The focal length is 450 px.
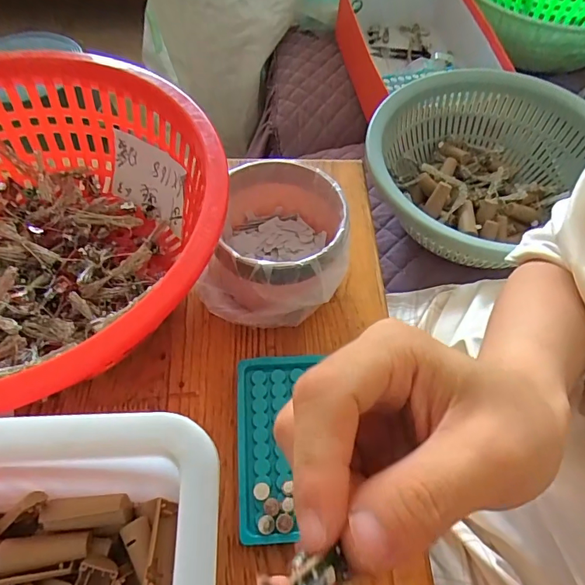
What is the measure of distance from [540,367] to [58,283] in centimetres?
33.6

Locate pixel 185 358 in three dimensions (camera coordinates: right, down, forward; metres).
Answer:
(-0.090, 0.055, 0.380)

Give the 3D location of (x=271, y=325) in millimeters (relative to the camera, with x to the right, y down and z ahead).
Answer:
(-18, 28, 382)

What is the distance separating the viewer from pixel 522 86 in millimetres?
560

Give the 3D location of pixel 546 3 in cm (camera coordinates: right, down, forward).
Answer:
(36.7, -41.8, 65.1)

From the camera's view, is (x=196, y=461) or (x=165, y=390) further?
(x=165, y=390)

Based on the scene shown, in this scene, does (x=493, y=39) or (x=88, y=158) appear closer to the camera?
(x=88, y=158)

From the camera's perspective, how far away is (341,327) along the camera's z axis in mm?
404

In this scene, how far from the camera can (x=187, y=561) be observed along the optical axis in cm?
20.6

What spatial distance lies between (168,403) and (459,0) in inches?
29.91

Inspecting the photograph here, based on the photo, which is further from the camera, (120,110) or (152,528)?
(120,110)

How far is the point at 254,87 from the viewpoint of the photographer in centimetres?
82.6

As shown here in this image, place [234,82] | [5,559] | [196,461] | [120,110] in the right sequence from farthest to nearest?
[234,82] → [120,110] → [5,559] → [196,461]

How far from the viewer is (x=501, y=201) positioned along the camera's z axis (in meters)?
0.550

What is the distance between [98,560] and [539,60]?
87.0 cm

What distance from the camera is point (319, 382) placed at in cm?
11.8

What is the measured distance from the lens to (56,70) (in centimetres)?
39.9

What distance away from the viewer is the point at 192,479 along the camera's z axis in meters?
0.222

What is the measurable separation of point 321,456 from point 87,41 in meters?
2.041

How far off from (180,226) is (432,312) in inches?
10.06

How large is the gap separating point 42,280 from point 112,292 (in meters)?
0.059

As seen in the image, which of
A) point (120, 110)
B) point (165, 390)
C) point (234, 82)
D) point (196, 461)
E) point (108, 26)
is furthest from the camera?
point (108, 26)

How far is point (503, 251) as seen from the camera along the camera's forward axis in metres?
0.440
